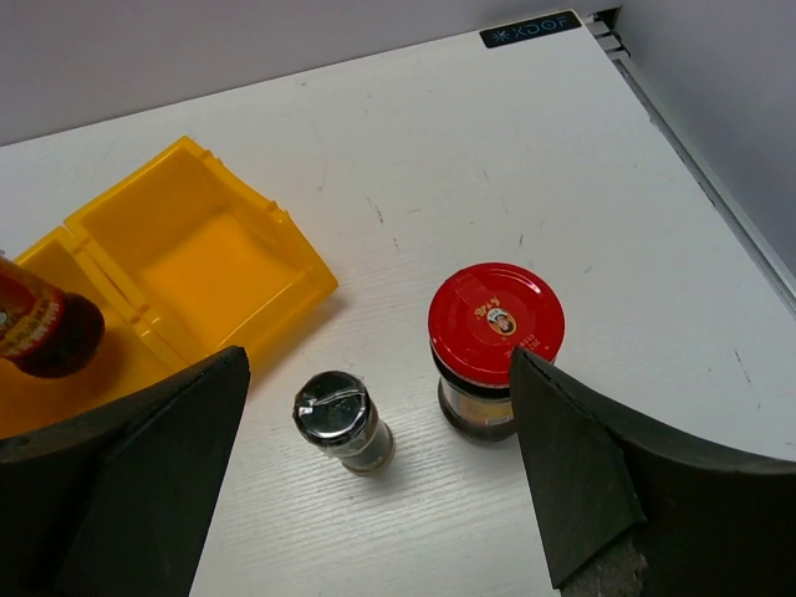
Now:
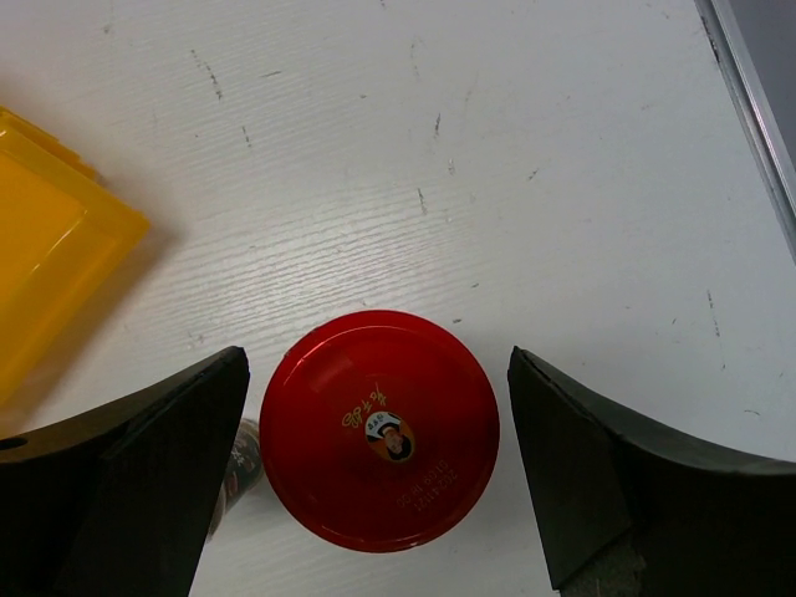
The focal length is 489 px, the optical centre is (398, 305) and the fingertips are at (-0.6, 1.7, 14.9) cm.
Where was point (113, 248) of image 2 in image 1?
[315, 295]
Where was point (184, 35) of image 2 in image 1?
[364, 190]
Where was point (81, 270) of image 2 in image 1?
[295, 305]
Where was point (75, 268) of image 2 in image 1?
[292, 302]
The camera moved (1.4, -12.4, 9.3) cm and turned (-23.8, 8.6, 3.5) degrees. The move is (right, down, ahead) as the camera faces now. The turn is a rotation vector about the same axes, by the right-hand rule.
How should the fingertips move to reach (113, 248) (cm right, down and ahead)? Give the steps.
Same point in image 1: (315, 295)
Lens distortion: small
Corrected for the turn = (315, 295) rotated by (23.8, -8.6, -3.5) degrees = (216, 81)
Parallax in y = 81 - 248 = -167 px
Pixels from centre = 81 - 305 = -224 px
Depth = (focal length * move down - pixels from centre * move ahead) / parallax = (489 * (-12.4) - (-224) * 9.3) / (-167) = (-6063.6 - (-2083.2)) / (-167) = -3980.4 / (-167) = 23.8 cm
Right of the camera = (x - centre x) * depth / focal length = (113 - 398) * 23.8 / 489 = -13.9 cm
Down from the camera = (y - centre y) * depth / focal length = (248 - 305) * 23.8 / 489 = -2.8 cm
Offset = (right, down, depth) - fingertips = (-13.9, -2.8, 23.8) - (-0.6, 1.7, 14.9) = (-13.3, -4.5, 8.9) cm
Between the fingers? no
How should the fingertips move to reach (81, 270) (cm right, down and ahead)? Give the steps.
Same point in image 1: (295, 305)
Lens distortion: small
Corrected for the turn = (295, 305) rotated by (23.8, -8.6, -3.5) degrees = (194, 94)
Parallax in y = 94 - 270 = -176 px
Pixels from centre = 94 - 305 = -211 px
Depth = (focal length * move down - pixels from centre * move ahead) / parallax = (489 * (-12.4) - (-211) * 9.3) / (-176) = (-6063.6 - (-1962.3)) / (-176) = -4101.3 / (-176) = 23.3 cm
Right of the camera ~ -15.3 cm
Down from the camera ~ -1.7 cm
Offset = (right, down, depth) - fingertips = (-15.3, -1.7, 23.3) - (-0.6, 1.7, 14.9) = (-14.7, -3.4, 8.4) cm
Between the fingers? no
